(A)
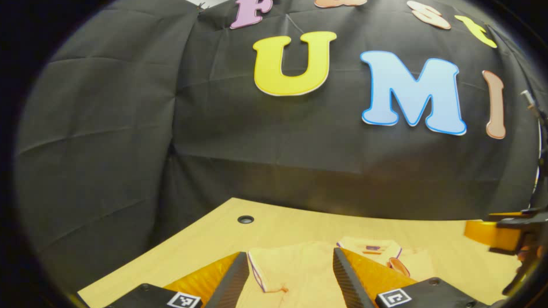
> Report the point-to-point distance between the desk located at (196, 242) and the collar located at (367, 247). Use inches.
17.5 inches
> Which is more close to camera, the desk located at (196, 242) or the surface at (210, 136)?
the desk located at (196, 242)
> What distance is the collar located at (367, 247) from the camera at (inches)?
14.2 inches
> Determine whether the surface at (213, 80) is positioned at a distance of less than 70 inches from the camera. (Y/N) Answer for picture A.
Y
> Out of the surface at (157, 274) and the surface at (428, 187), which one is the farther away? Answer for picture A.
the surface at (428, 187)
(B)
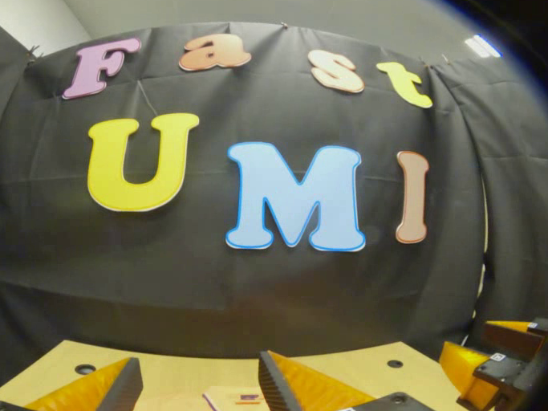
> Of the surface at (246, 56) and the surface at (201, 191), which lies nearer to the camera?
the surface at (201, 191)
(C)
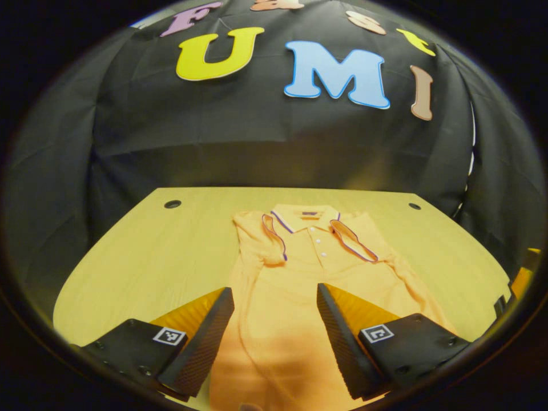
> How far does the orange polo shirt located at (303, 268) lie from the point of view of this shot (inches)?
11.2 inches
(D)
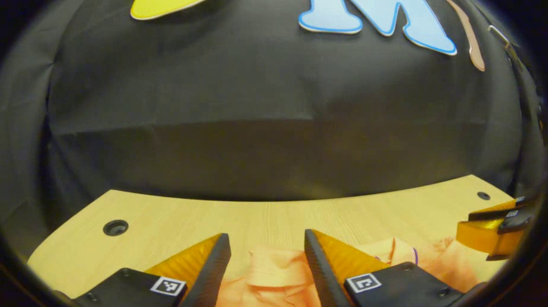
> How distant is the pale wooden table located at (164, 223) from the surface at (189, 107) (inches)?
8.6 inches
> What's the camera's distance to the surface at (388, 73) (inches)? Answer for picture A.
18.0 inches
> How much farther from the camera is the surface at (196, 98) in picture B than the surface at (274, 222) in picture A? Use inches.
5.8 inches
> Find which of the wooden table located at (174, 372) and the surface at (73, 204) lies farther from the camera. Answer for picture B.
the surface at (73, 204)
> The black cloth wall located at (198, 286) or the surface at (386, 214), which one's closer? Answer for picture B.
the black cloth wall located at (198, 286)
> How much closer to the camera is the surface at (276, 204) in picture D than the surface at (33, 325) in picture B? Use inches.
4.1 inches
